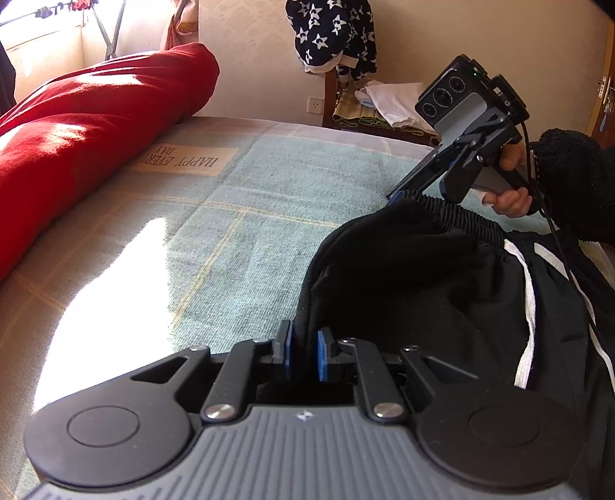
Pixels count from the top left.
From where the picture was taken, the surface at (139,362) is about 5.8 inches away.
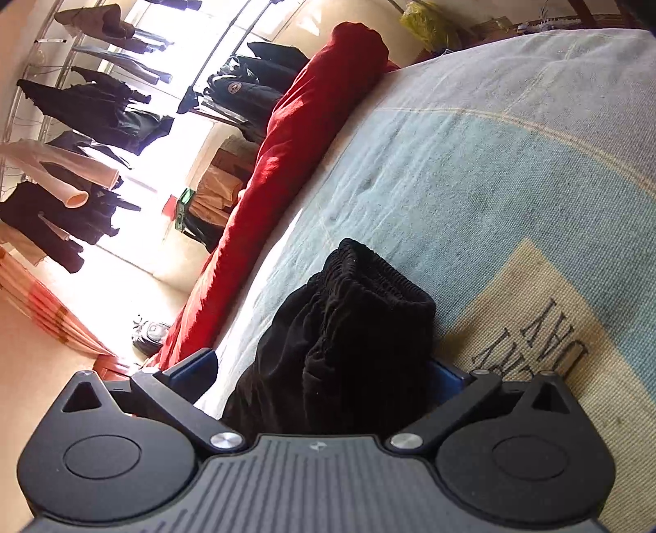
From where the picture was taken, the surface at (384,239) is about 9.2 inches away.
